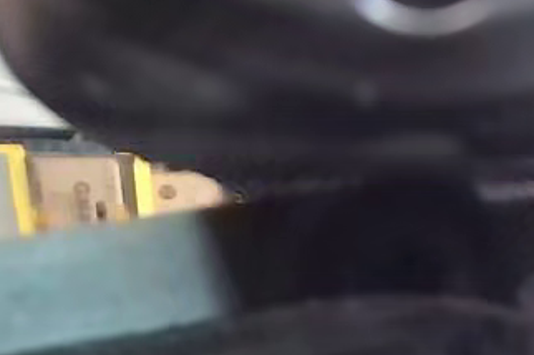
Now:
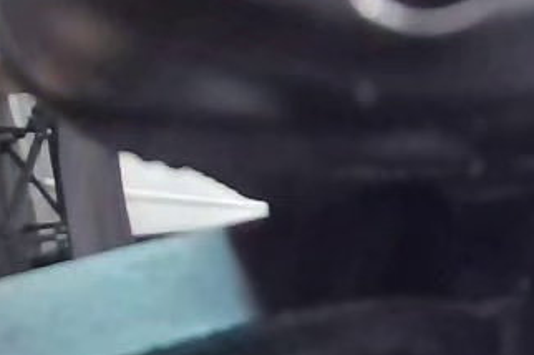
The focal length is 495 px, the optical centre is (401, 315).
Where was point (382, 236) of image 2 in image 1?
moved
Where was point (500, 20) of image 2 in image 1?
moved
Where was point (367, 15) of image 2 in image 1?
moved
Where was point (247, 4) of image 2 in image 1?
on the gripper
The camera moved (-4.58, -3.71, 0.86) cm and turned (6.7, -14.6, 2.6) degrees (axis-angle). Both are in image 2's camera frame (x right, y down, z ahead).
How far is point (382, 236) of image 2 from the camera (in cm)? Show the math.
In image 1: it moved, so can't triangulate
Depth by eye: about 6.9 cm
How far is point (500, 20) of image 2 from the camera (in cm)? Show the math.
In image 1: it moved, so can't triangulate
Depth by eye: about 6.0 cm
